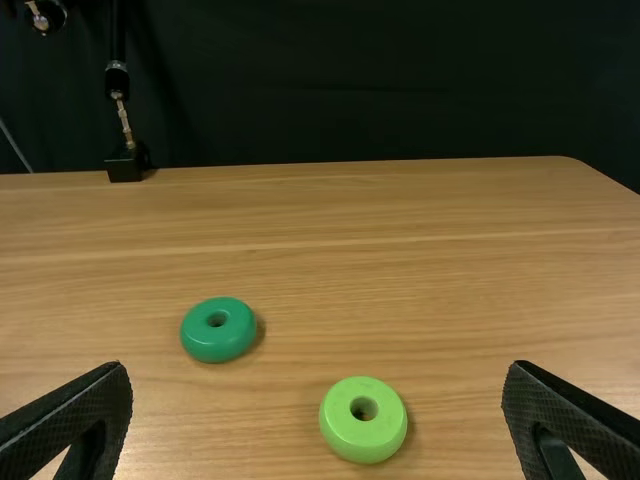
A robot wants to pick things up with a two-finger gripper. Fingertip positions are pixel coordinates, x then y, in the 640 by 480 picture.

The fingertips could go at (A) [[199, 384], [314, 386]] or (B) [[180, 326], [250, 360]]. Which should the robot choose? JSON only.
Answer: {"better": "B", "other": "misses"}

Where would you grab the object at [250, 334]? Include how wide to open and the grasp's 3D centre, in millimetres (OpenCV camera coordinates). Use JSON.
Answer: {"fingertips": [[168, 348], [269, 323]], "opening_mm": 79, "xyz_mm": [-74, 74, 306]}

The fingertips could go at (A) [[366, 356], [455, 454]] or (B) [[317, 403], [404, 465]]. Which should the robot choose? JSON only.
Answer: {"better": "B", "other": "slips"}

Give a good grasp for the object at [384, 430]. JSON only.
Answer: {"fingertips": [[303, 416], [422, 436]]}

